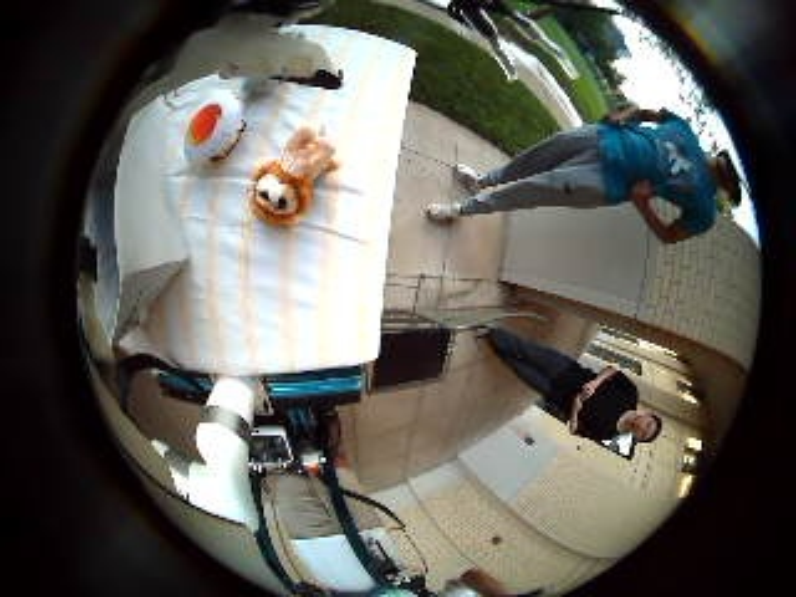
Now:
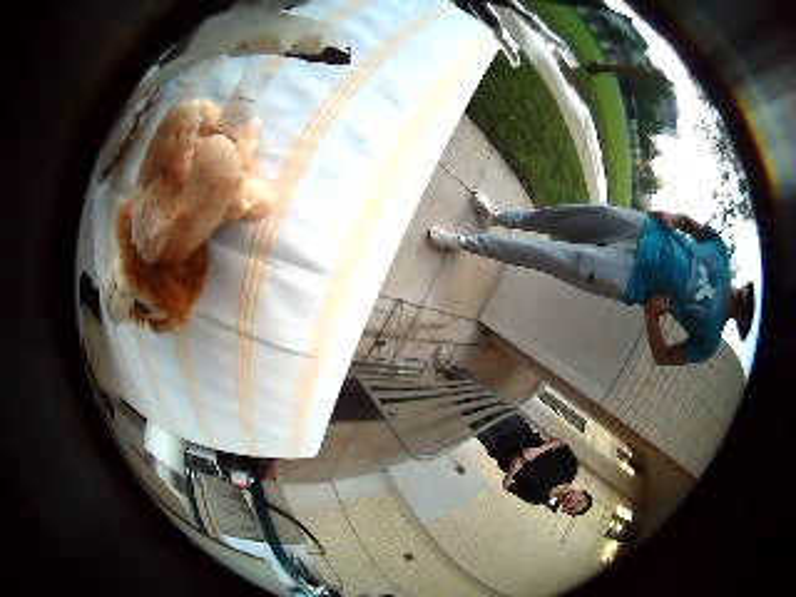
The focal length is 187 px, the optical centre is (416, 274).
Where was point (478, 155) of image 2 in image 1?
[447, 134]
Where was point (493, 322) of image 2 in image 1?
[514, 276]
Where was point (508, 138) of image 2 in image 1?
[468, 111]
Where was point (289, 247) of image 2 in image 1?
[344, 181]
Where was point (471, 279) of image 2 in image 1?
[480, 242]
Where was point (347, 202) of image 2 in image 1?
[364, 159]
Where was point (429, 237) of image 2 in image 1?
[430, 216]
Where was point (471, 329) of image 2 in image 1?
[496, 290]
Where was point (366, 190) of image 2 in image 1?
[370, 153]
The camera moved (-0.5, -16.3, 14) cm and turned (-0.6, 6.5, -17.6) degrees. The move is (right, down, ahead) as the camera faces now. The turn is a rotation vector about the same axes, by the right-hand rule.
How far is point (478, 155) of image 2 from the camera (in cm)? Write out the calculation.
Match in image 1: (447, 134)
Lens distortion: too large to triangulate
Depth by eye ≈ 104.3 cm
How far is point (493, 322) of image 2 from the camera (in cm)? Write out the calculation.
Match in image 1: (514, 276)
Lens distortion: small
Without the rotation = (514, 276) rotated by (0.6, -6.5, 17.6) degrees = (484, 299)
Shift in y = 299 - 322 = -23 px
Pixels from centre = 299 - 274 = 25 px
Depth = (focal length * move down - pixels from centre * move ahead) / shift = (187 * (-16.3) - 25 * 14) / (-23) = (-3048.1 - 350) / (-23) = -3398.1 / (-23) = 147.7 cm
